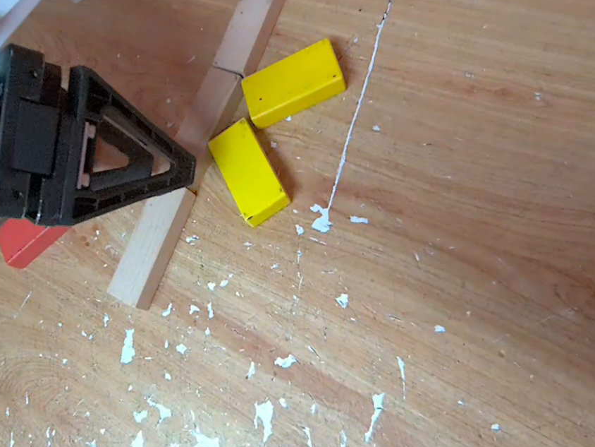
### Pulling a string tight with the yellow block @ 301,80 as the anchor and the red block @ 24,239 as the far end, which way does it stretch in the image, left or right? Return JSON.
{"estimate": "left"}

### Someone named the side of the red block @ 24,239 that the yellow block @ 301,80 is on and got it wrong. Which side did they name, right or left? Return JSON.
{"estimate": "left"}

